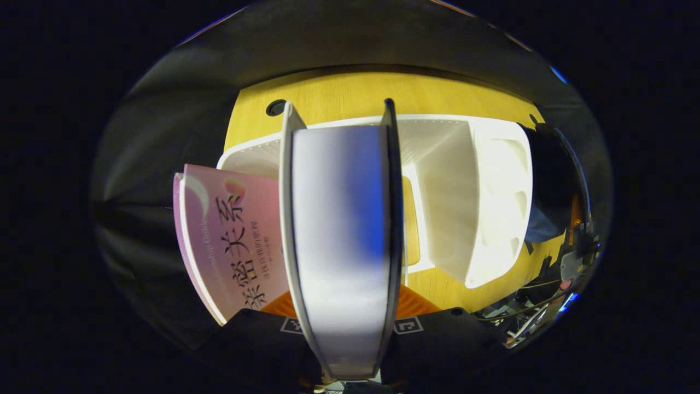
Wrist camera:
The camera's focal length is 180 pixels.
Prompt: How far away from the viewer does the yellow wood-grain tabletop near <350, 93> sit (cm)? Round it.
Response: 31 cm

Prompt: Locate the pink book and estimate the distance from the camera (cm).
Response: <232, 241>, 11 cm

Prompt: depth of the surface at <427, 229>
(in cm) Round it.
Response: 29 cm

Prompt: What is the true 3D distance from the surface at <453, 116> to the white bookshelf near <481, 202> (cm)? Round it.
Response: 9 cm

